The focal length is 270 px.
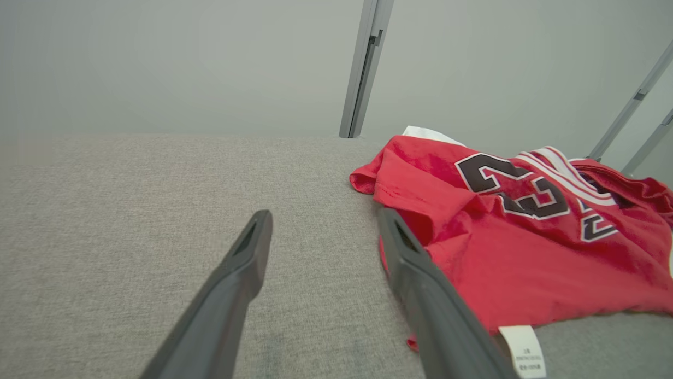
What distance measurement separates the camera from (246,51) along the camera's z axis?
54.5 centimetres

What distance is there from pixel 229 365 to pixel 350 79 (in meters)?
0.656

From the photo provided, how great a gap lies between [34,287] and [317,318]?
171mm

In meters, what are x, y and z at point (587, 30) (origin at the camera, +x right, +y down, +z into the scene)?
(0.679, -0.428, 0.693)

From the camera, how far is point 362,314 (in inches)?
6.85

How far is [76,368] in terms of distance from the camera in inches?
4.90

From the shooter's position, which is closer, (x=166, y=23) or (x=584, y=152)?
(x=166, y=23)

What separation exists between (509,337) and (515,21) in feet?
2.518

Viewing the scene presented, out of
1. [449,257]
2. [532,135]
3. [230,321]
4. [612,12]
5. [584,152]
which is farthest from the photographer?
[584,152]

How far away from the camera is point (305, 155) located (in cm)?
34.1

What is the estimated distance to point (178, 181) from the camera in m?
0.253

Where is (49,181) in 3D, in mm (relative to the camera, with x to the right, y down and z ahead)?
(-260, -7, 229)

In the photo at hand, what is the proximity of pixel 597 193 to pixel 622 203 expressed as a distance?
0.130 ft

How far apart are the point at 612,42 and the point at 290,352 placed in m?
1.124

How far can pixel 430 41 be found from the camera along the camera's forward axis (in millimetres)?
633

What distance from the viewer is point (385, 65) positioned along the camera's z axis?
64.7cm

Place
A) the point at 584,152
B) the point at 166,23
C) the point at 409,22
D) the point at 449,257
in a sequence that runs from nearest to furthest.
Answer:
the point at 449,257 → the point at 166,23 → the point at 409,22 → the point at 584,152

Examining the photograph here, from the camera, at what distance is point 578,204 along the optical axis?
258mm

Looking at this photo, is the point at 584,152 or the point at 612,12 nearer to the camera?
the point at 612,12

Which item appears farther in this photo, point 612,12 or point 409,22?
point 612,12

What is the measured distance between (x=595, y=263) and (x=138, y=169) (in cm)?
44.6

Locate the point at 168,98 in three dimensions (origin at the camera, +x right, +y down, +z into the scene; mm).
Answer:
(-357, -193, 557)

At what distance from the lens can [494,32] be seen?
650 mm
